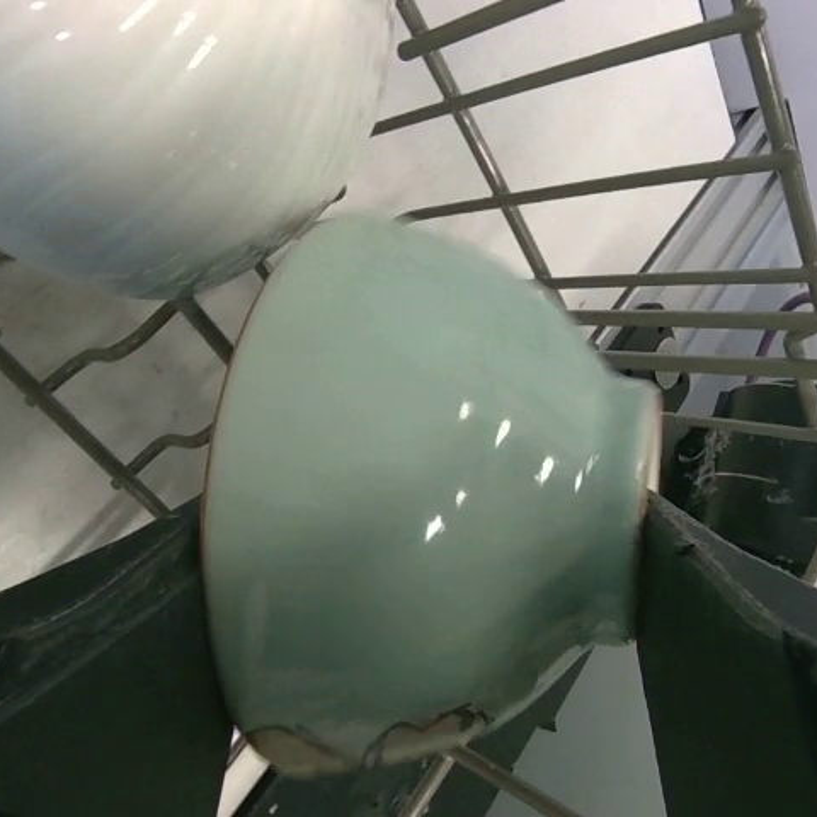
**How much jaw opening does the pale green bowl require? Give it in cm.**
Around 6.8 cm

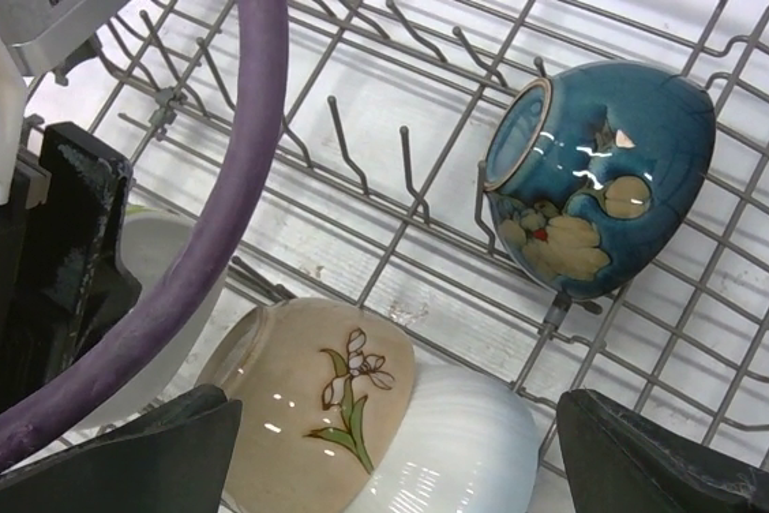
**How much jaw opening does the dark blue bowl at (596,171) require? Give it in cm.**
Around 9.5 cm

